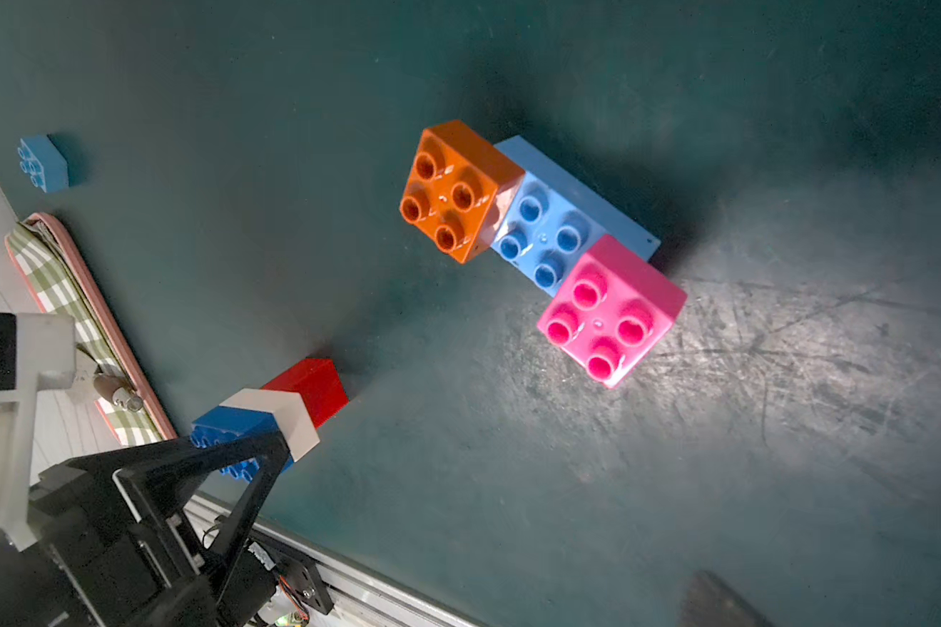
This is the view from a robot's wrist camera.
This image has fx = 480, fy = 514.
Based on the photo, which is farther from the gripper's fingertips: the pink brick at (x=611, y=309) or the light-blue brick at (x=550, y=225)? the light-blue brick
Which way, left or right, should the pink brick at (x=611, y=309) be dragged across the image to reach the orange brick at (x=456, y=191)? left
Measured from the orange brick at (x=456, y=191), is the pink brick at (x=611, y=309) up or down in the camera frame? down
